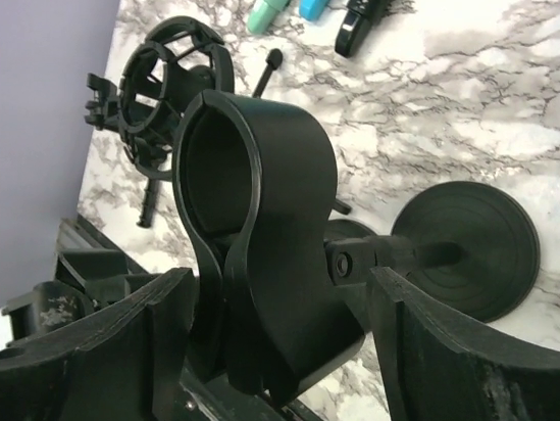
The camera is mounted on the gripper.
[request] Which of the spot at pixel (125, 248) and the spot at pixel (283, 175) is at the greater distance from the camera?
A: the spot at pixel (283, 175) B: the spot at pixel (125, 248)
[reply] B: the spot at pixel (125, 248)
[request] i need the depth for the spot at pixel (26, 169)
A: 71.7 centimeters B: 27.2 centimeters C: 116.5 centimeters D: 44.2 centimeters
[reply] A: 71.7 centimeters
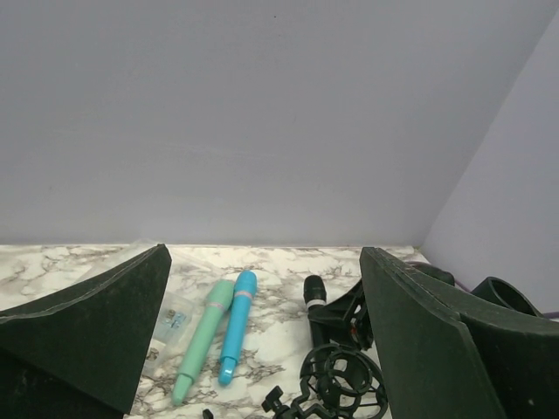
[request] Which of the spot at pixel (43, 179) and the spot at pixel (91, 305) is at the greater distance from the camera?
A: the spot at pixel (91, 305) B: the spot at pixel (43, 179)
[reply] B: the spot at pixel (43, 179)
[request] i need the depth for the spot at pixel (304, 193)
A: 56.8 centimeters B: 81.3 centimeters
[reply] B: 81.3 centimeters
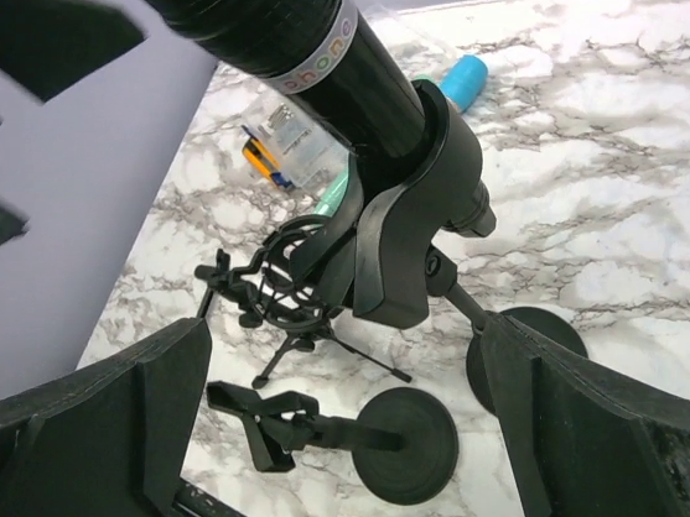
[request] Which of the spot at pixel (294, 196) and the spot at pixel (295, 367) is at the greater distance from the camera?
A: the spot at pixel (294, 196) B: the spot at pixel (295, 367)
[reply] A: the spot at pixel (294, 196)
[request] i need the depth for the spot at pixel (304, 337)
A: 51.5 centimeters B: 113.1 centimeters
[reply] A: 51.5 centimeters
